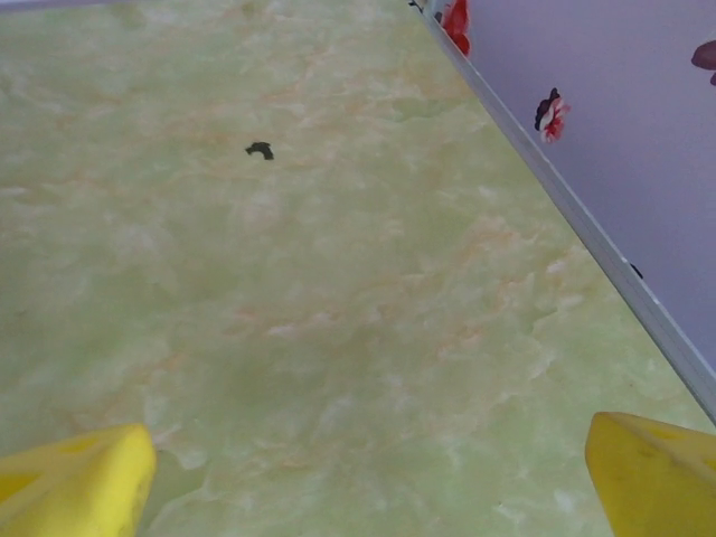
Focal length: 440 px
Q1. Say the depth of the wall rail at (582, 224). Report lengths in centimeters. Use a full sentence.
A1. In camera coordinates, the wall rail at (582, 224) has a depth of 32.4 cm.

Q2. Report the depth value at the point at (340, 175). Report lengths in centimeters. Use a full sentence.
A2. From where the picture was taken, the point at (340, 175) is about 30.8 cm away.

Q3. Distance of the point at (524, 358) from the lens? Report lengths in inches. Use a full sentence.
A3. The estimated depth of the point at (524, 358) from the camera is 9.7 in.

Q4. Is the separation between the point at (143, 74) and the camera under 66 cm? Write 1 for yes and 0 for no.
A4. 1

